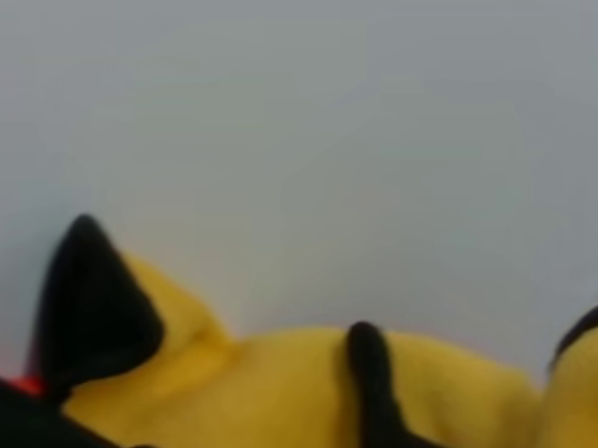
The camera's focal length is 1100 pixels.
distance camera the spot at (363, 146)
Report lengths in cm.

33.7

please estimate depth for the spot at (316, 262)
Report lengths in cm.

34.3

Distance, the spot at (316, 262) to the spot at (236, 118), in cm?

5.8

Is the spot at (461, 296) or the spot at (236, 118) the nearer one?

spot at (236, 118)

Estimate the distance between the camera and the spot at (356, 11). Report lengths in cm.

31.9

